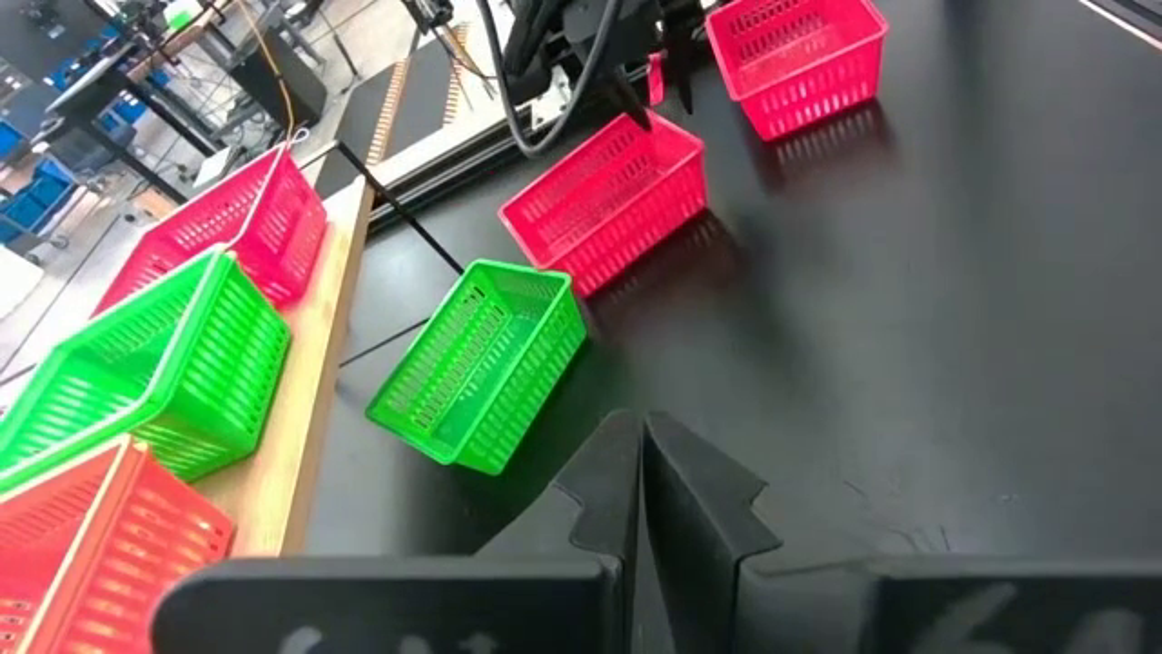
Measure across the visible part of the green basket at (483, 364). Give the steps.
Real size: about 12.3 cm
Edge pixels: (428, 322), (548, 397)
Apparent size = sqrt((548 - 428)^2 + (397 - 322)^2) = 142 px
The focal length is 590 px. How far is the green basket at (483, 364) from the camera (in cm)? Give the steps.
Depth = focal length * real size / apparent size = 590 * 12.3 / 142 = 51.1 cm
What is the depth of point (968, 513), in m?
0.310
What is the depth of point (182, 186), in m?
3.510
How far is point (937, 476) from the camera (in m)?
0.327
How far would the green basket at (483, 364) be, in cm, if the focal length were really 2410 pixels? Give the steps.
Depth = focal length * real size / apparent size = 2410 * 12.3 / 142 = 208.8 cm
